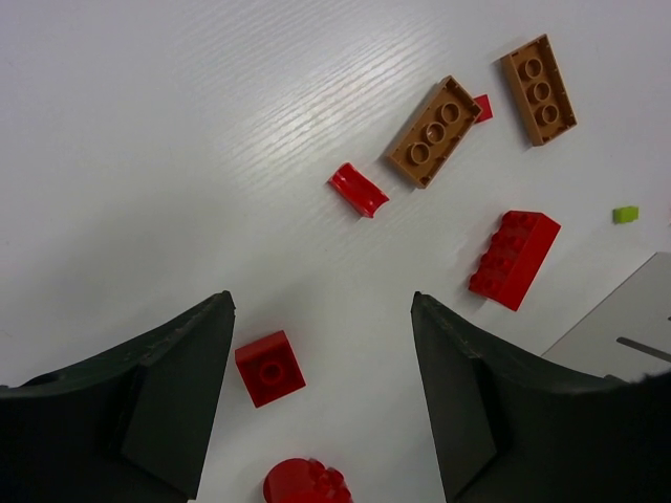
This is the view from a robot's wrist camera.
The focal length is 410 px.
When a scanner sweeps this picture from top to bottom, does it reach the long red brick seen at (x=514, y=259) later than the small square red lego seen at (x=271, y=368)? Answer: no
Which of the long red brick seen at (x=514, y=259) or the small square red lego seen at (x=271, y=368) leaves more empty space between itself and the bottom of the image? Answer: the long red brick
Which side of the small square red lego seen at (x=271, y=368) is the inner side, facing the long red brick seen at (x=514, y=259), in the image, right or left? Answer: right
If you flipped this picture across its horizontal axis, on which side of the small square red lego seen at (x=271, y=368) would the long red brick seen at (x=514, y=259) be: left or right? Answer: right
